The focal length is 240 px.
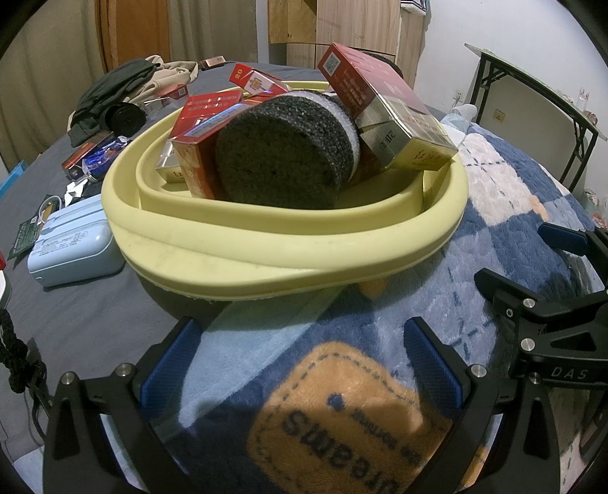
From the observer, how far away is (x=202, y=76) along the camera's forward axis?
0.400 meters

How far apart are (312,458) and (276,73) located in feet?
1.672

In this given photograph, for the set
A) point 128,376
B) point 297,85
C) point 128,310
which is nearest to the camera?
point 128,376

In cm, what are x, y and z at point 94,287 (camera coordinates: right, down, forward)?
(-14.7, 2.7, 11.7)

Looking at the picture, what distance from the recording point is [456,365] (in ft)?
0.212

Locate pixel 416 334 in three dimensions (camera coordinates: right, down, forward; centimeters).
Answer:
(5.2, 4.0, 9.6)

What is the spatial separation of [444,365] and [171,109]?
0.431 m

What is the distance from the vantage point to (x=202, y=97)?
168 millimetres

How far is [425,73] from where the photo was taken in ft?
4.224

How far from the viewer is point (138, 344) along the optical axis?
0.325 feet

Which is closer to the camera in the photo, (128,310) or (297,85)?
(128,310)

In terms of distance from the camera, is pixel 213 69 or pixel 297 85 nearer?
pixel 297 85

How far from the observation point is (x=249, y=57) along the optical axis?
141.8 cm

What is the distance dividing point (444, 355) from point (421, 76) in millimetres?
2050

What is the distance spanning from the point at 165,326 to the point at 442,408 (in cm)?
13.5

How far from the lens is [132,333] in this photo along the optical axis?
0.102 m

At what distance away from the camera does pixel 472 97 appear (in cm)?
94.2
